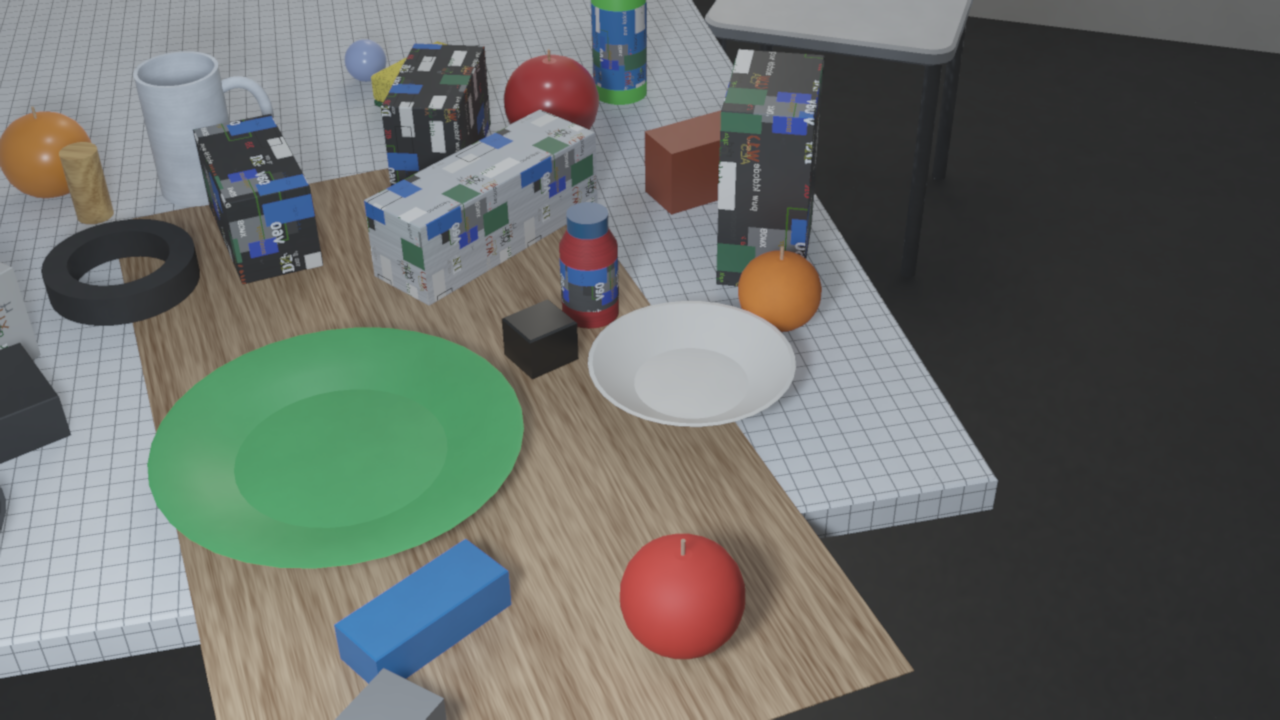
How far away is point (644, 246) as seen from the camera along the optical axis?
115.8 centimetres

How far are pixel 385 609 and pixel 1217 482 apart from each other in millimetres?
1780

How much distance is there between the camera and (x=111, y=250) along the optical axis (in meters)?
1.141

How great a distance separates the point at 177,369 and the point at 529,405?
25.8 cm

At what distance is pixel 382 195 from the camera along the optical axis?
1087 mm

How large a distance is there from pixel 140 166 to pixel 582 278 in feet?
1.542

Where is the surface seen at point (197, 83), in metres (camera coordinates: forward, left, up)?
(1.153, 0.353, 0.221)

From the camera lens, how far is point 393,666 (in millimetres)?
789

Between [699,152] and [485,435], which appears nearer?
[485,435]

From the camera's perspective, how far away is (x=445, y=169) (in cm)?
111.7

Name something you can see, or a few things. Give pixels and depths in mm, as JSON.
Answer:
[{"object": "box", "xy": [435, 107], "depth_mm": 1181}]

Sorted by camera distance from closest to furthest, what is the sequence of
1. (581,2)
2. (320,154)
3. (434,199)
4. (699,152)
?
1. (434,199)
2. (699,152)
3. (320,154)
4. (581,2)

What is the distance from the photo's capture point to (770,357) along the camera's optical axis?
3.322ft

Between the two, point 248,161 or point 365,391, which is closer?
point 365,391

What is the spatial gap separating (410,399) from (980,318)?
70.31 inches

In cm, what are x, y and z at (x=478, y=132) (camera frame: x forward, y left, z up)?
(126.7, 14.2, 19.9)

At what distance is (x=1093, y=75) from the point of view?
132.88 inches

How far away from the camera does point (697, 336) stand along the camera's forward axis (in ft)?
3.425
